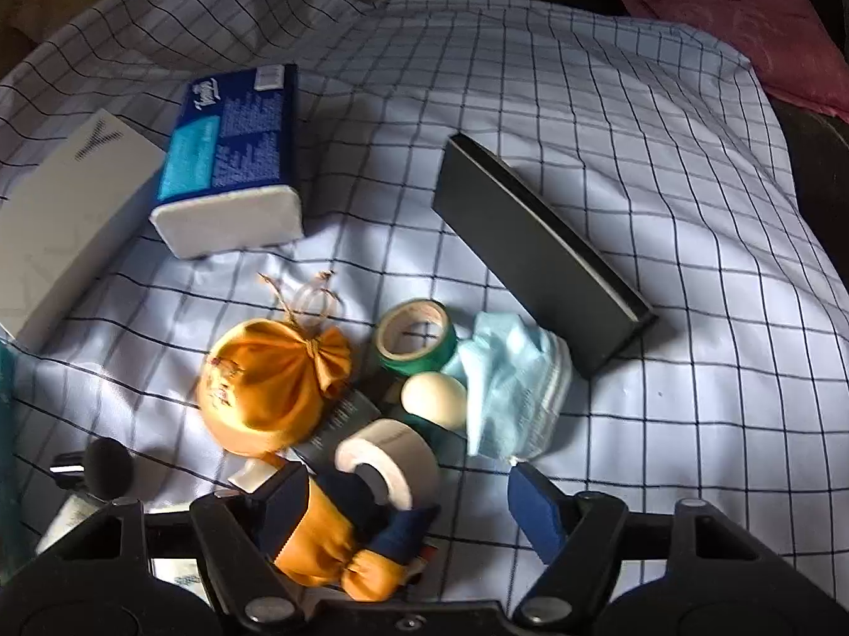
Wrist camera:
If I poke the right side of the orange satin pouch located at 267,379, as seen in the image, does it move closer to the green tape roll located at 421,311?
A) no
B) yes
A
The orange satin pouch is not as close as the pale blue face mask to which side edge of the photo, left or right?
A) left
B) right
B
